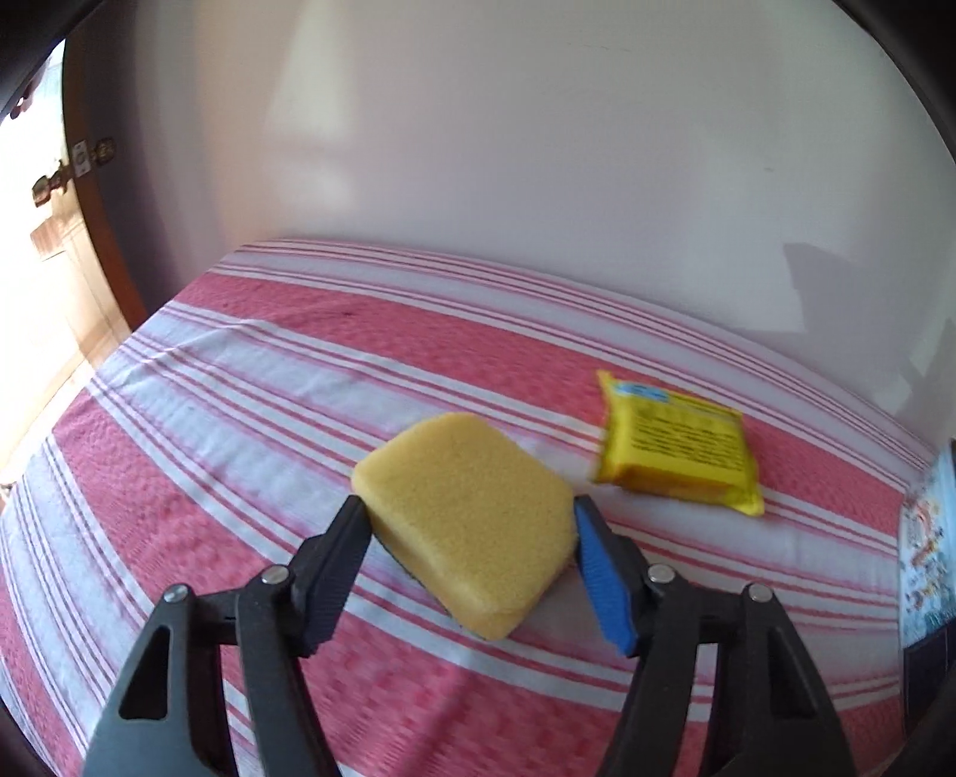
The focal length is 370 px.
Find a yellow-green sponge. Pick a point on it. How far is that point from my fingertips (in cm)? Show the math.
Where the fingertips would meet: at (465, 505), depth ≈ 13.1 cm
Yellow-green sponge: at (466, 511), depth ≈ 10.7 cm
Forward = object depth − fingertip depth = 10.7 − 13.1 = -2.4 cm
Right of the fingertips ≈ 0.0 cm
Down from the fingertips ≈ -0.4 cm
Total distance = √(forward² + right² + down²) = √((-2.4)² + 0.0² + (-0.4)²) = 2.4 cm
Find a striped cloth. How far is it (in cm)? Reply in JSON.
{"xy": [214, 443], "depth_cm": 15.3}
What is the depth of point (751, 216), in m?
0.175
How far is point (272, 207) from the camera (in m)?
0.312
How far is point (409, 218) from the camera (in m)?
0.285
